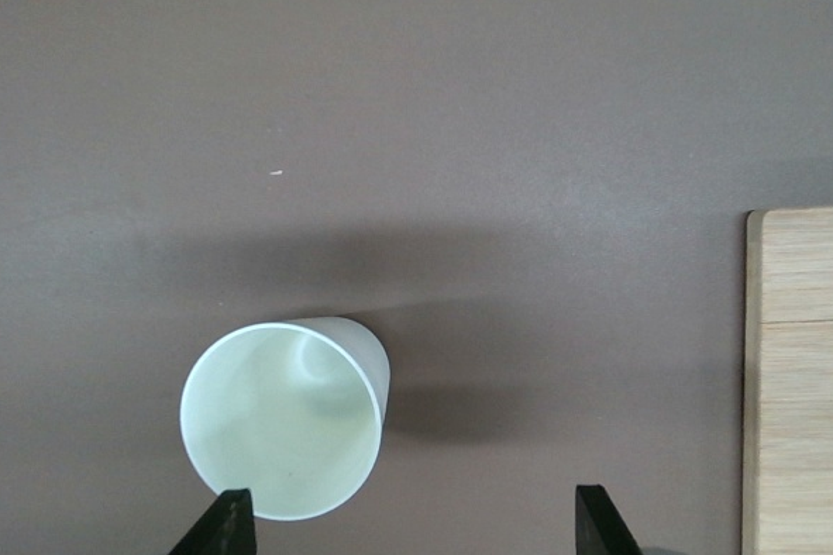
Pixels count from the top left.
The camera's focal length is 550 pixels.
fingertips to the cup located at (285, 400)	118 mm
